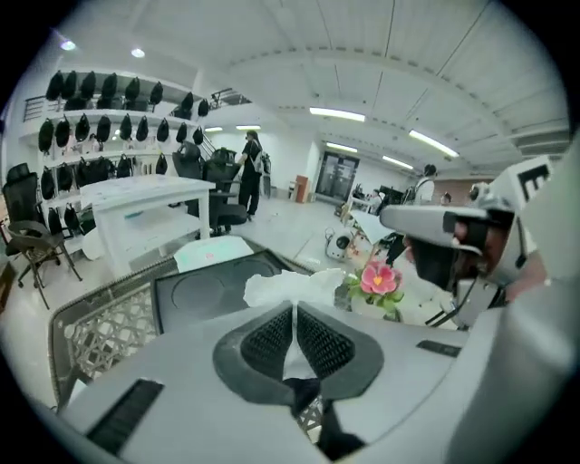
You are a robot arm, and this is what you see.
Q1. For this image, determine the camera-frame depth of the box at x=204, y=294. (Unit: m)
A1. The image puts the box at x=204, y=294 at a depth of 0.20 metres.

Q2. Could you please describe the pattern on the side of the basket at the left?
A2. A woven-looking lattice with holes

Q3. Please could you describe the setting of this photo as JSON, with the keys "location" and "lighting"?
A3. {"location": "large indoor workspace", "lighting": "bright ceiling lights"}

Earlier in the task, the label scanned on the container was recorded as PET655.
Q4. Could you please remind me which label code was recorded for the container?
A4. PET655

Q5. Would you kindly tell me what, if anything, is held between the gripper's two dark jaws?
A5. Nothing appears to be held

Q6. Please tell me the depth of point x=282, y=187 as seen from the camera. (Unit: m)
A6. Point x=282, y=187 lies at roughly 5.10 metres from the camera.

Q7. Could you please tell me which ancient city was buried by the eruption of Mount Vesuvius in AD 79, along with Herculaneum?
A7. Pompeii

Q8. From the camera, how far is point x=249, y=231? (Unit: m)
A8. From the lens, point x=249, y=231 is about 2.08 metres away.

